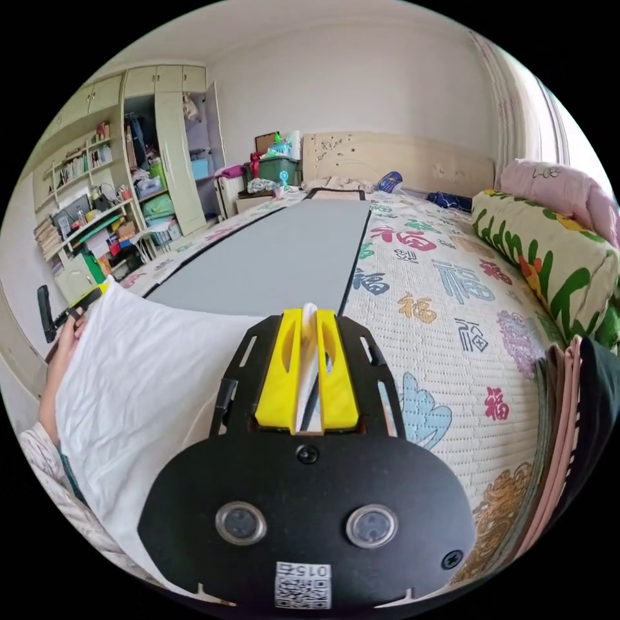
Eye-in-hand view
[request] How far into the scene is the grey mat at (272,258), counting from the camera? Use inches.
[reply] It's roughly 20.9 in from the lens.
